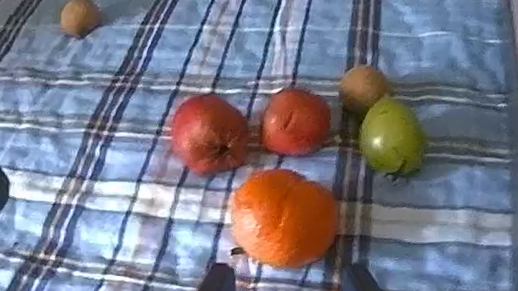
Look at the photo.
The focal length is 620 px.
Operator: Which way must the small brownish fruit seen at (78,15) move to be centred horizontally in the photo, right or left?
Robot: right
Operator: depth relative to the camera, the orange seen at (283,214) vs the small brownish fruit seen at (78,15): farther or closer?
Robot: closer
Operator: If someone slid the small brownish fruit seen at (78,15) over to the orange seen at (283,214), would it travel up or down in the frame?
Robot: down
Operator: Direction check: does moving the small brownish fruit seen at (78,15) to the orange seen at (283,214) mean going left or right in the image?
Robot: right
Operator: In terms of width, is the orange seen at (283,214) smaller than 0.02m? True or false?
Robot: false
